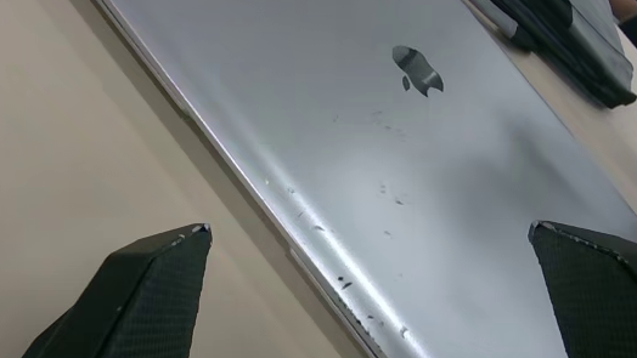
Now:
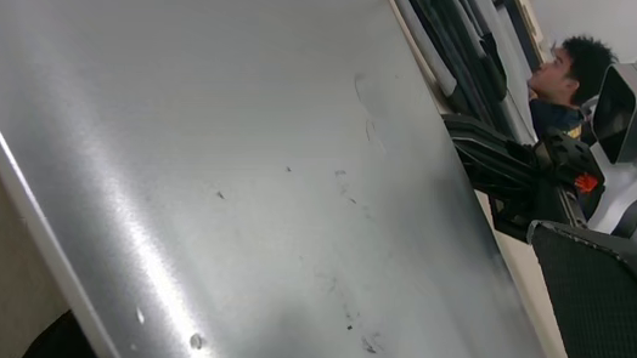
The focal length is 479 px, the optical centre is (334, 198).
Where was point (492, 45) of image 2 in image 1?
out of view
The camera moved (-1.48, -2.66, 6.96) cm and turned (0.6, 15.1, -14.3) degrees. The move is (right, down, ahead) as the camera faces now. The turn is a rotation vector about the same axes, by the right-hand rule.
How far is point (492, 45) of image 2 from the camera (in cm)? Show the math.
In image 1: out of view, so can't triangulate
Depth ≈ 42.8 cm
